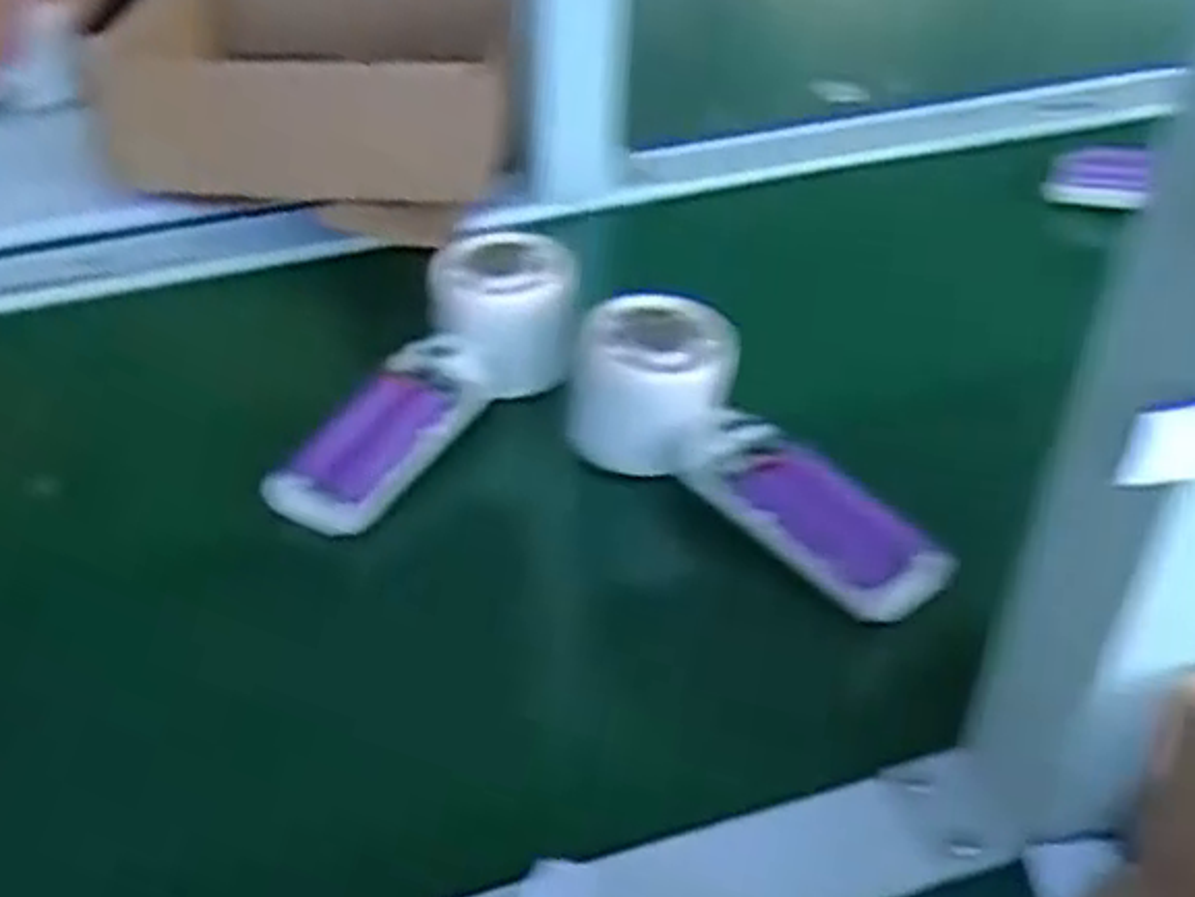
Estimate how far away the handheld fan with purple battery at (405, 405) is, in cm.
57.6
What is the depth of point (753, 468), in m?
0.512
